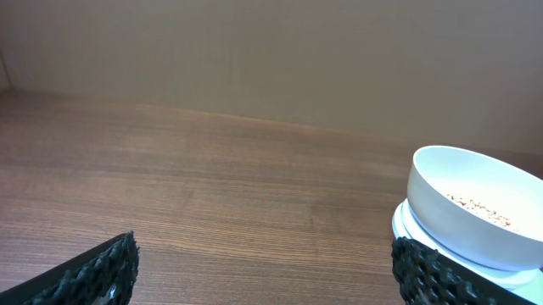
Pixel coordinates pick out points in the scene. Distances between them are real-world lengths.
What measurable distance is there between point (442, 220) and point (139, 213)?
33.1 cm

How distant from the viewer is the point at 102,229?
11.73 inches

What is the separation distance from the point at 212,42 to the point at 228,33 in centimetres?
3.7

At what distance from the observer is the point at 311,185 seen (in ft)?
1.399

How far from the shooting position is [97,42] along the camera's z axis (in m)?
0.540

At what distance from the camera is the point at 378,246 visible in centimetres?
33.5

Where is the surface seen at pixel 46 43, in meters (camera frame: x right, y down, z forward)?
(-0.448, -0.218, 0.540)

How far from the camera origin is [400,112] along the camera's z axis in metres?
0.614

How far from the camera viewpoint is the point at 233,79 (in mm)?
577

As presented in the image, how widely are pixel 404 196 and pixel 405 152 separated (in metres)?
0.170

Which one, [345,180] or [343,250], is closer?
[343,250]

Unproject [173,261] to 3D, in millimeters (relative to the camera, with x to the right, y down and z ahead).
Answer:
(-100, 109, 277)

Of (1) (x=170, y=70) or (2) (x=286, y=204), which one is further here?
(1) (x=170, y=70)

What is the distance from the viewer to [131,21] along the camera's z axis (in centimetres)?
52.2

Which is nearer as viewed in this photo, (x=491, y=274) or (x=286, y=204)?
(x=491, y=274)

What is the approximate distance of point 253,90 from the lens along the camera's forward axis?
1.932ft

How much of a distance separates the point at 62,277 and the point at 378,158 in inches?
21.18

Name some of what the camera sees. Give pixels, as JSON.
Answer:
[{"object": "bowl", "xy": [475, 210]}]
